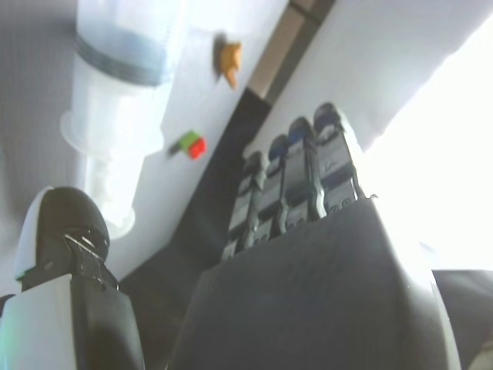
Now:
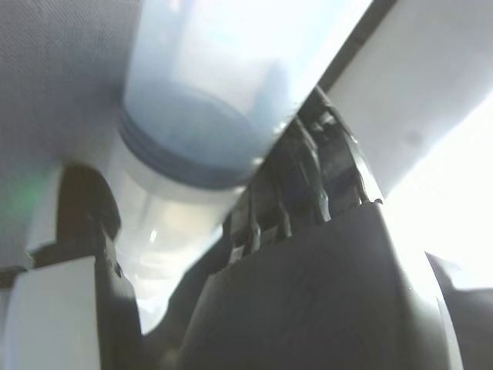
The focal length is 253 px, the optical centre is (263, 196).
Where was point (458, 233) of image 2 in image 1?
[408, 200]
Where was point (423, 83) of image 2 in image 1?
[368, 55]
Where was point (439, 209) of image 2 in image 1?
[389, 177]
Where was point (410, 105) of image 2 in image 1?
[358, 76]
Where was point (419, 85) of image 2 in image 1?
[364, 58]
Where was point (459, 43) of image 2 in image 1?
[397, 17]
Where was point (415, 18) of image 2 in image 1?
out of view
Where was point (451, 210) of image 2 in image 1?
[400, 178]
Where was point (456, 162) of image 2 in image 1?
[402, 131]
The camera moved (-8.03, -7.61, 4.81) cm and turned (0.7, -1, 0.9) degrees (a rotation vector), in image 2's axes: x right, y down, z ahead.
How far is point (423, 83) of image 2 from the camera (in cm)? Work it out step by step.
Match in image 1: (368, 55)
Lens distortion: small
With the camera's turn undone = (368, 55) rotated by (-0.7, 1, -0.9) degrees = (370, 56)
Shift in x = 370 - 423 = -53 px
Pixels from centre = 370 - 263 = 107 px
Depth = (focal length * move right - pixels from centre * move ahead) / shift = (253 * (-8.03) - 107 * 4.81) / (-53) = (-2031.59 - 514.67) / (-53) = -2546.26 / (-53) = 48.0 cm
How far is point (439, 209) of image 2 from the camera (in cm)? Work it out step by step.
Match in image 1: (389, 177)
Lens distortion: small
With the camera's turn undone = (389, 177) rotated by (-0.7, 1, -0.9) degrees = (394, 178)
Shift in x = 394 - 439 = -45 px
Pixels from centre = 394 - 263 = 131 px
Depth = (focal length * move right - pixels from centre * move ahead) / shift = (253 * (-8.03) - 131 * 4.81) / (-45) = (-2031.59 - 630.11) / (-45) = -2661.7 / (-45) = 59.1 cm
